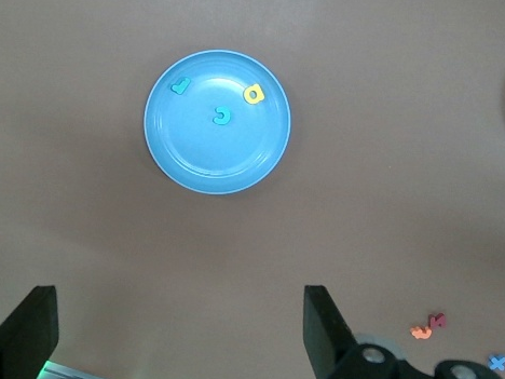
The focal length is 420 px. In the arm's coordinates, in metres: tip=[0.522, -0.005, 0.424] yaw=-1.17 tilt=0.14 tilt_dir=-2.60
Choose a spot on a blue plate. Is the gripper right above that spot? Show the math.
Blue plate: pixel (218, 116)
Spot straight below the gripper: (194, 112)
Gap right in the image ≈ 0.033 m
Gap up in the image ≈ -0.005 m
Image right, in the arm's axes = (cos(yaw), sin(yaw)) = (cos(-1.17), sin(-1.17)) = (0.390, -0.921)
Image up, in the arm's axes = (-sin(yaw), cos(yaw)) = (0.921, 0.390)
Move = gap right · image right + gap up · image up = 0.033 · (0.390, -0.921) + (-0.005) · (0.921, 0.390) = (0.008, -0.032) m
New position = tip + move = (0.522, -0.005) + (0.008, -0.032) = (0.530, -0.037) m
Length of the move = √(0.008² + (-0.032)²) = 0.033 m
Lined up (within 0.02 m)? 0.033 ≥ 0.02, so no
